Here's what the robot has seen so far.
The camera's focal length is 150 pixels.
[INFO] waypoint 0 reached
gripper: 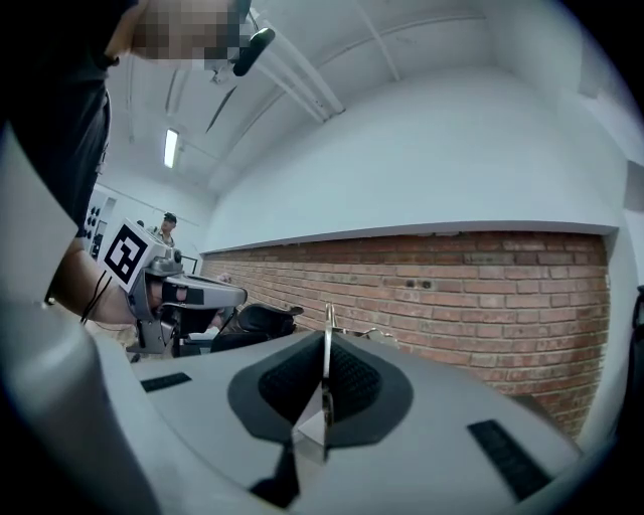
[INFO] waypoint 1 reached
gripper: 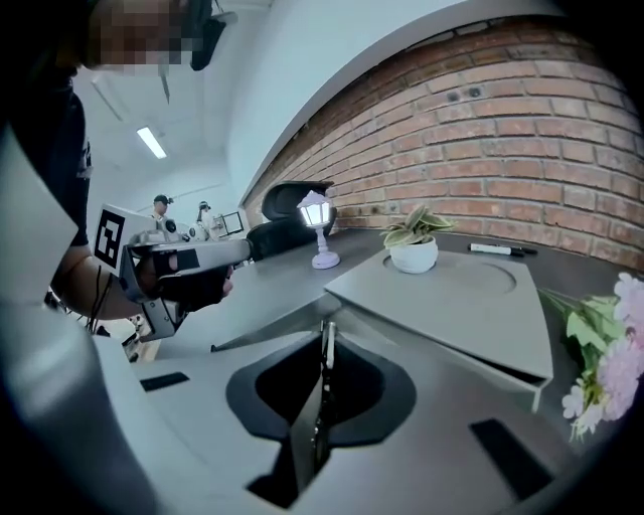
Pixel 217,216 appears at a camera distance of 3.10 metres.
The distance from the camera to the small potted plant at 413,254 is 0.16 metres.
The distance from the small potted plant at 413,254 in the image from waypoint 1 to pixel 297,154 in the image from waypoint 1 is 1.12 metres.
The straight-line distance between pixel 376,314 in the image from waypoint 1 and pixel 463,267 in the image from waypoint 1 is 0.14 metres.
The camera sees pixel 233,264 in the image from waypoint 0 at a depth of 1.81 metres.
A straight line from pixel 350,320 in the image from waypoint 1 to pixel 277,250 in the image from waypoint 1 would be 0.49 metres long.
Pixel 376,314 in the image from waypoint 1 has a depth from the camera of 0.13 metres.
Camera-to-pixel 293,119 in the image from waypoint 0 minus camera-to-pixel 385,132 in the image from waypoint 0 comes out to 0.74 metres.
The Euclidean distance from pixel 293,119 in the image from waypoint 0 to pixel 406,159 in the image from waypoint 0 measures 1.71 metres.
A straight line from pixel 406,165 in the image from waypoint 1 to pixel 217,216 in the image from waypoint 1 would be 3.92 metres long.
